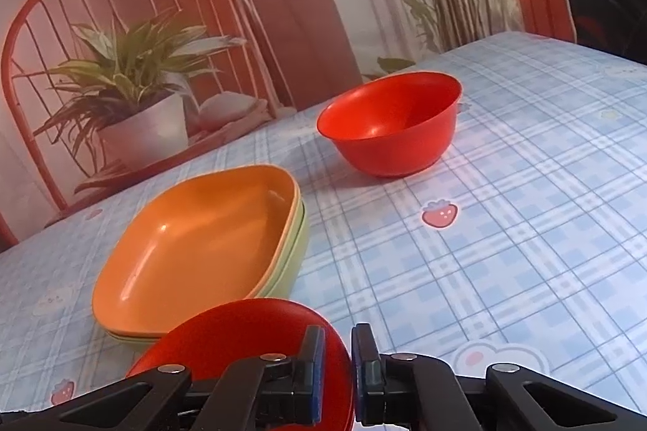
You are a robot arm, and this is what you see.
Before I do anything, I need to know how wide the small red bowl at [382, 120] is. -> 91 millimeters
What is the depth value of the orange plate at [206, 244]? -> 340 millimeters
